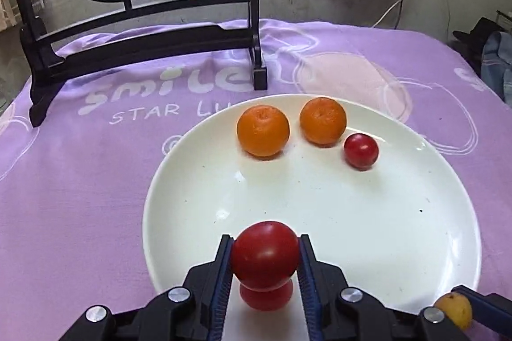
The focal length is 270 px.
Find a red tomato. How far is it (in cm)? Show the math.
Position in the image: (361, 149)
Edge pixels: (352, 166), (368, 135)
Apparent size = sqrt((368 - 352)**2 + (166 - 135)**2) = 35 px
True size ~ 3.1 cm
Distance = focal length * true size / apparent size = 270 * 3.1 / 35 = 23.9 cm
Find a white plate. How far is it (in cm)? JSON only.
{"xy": [398, 225], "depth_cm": 20.4}
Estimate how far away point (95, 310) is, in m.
0.066
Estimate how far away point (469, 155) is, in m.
0.257
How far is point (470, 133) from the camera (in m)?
0.281
